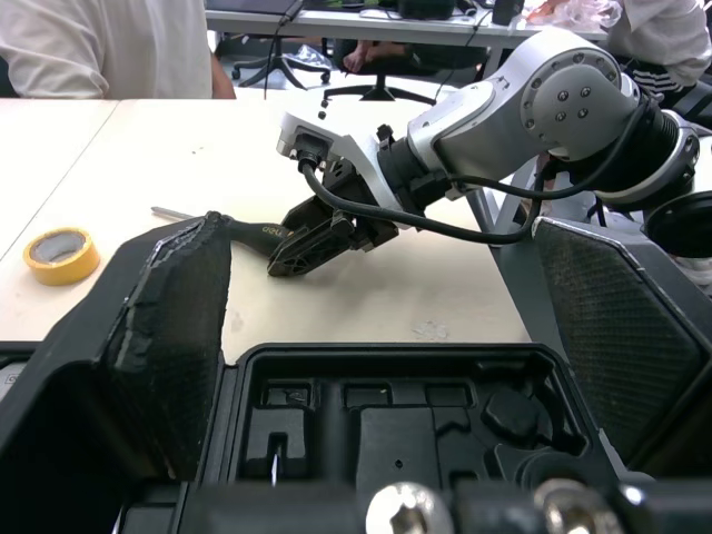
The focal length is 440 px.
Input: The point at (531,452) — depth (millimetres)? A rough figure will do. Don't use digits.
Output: two hundred thirty-two millimetres
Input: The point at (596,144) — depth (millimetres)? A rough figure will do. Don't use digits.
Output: two hundred sixty-two millimetres
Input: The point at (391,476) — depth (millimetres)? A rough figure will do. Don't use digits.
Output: two hundred twenty-two millimetres
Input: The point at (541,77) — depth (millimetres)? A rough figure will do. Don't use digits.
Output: two hundred thirty-three millimetres
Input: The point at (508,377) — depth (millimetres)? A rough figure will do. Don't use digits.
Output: two hundred seventy millimetres
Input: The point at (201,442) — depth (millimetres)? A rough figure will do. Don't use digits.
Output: seventy-seven millimetres
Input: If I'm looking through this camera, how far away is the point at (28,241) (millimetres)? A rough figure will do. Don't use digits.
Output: three hundred sixty-four millimetres
